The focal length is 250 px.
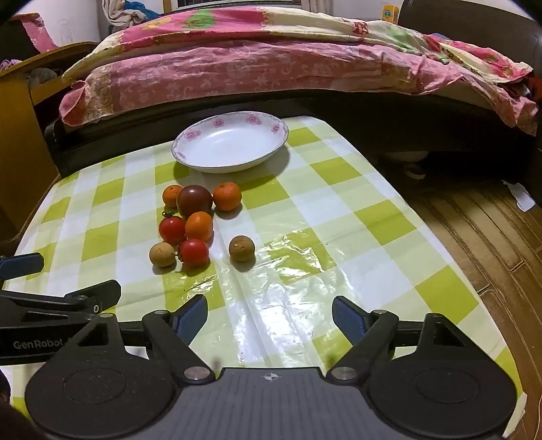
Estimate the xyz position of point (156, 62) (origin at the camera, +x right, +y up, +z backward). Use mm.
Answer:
(-214, 324, -338)

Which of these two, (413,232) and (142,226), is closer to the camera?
(413,232)

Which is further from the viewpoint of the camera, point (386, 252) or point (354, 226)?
point (354, 226)

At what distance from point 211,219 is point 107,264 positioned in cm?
13.4

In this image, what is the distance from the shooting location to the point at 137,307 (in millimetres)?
208

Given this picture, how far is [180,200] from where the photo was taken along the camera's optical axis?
0.267 metres

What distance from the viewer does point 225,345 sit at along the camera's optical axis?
186 millimetres

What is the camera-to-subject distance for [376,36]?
0.423 m

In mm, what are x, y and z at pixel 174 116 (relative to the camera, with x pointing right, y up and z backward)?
(-181, 224, -394)

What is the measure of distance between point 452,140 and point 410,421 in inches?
32.79

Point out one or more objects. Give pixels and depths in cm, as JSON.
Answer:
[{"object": "dark red tomato", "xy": [194, 201], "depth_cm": 26.7}, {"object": "white plate", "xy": [189, 136], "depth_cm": 38.7}, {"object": "pink quilt", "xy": [253, 67], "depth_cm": 37.9}]

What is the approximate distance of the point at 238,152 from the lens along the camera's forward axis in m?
0.373

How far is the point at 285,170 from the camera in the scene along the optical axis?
34.7 cm

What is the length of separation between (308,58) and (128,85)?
1.119 feet

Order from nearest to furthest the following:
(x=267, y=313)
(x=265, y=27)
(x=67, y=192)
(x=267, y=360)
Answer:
(x=267, y=360)
(x=267, y=313)
(x=67, y=192)
(x=265, y=27)

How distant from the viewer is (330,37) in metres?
0.386

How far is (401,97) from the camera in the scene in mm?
467

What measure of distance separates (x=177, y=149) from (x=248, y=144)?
0.115m
